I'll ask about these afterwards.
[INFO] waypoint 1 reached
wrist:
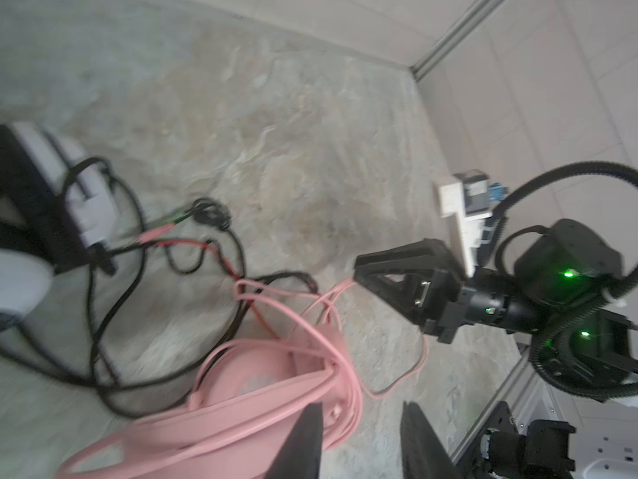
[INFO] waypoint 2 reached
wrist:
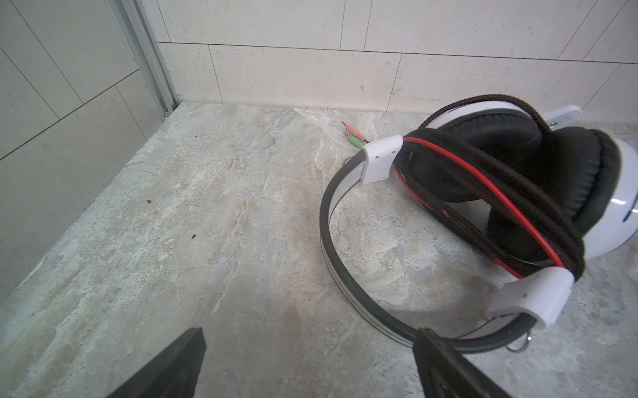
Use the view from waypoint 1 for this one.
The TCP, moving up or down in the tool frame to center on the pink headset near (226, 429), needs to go 90 mm down.
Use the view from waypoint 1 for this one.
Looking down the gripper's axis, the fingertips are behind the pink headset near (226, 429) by 58 mm.
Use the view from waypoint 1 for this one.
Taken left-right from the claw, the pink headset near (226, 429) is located 81 mm to the left.
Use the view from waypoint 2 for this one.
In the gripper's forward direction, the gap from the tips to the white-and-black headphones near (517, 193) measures 77 mm.
